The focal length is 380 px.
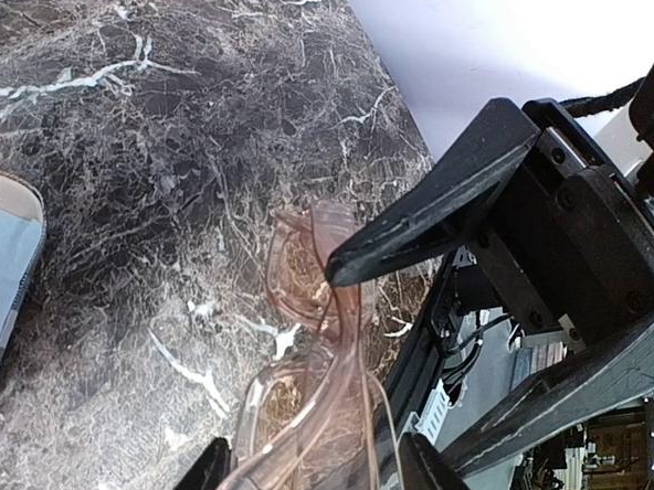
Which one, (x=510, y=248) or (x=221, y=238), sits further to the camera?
(x=221, y=238)

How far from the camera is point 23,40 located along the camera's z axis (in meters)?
0.15

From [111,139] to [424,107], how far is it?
1.697 ft

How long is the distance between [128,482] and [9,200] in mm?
154

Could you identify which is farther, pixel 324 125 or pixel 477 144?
pixel 324 125

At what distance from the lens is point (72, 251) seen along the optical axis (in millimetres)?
164

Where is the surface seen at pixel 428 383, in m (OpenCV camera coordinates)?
(0.116, 0.157, 0.402)

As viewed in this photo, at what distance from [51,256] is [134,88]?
0.395ft

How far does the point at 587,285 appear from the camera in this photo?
0.370 feet

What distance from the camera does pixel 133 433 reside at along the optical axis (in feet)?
0.54

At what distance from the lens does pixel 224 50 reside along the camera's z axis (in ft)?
0.91

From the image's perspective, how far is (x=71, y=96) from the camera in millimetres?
174

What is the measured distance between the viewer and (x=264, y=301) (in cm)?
25.4

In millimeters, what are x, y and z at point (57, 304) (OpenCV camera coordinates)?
(-132, 29, 152)

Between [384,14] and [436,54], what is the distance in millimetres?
102

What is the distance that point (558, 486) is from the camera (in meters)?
2.96

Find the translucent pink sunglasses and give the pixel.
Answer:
(320, 318)

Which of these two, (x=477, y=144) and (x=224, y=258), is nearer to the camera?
(x=477, y=144)
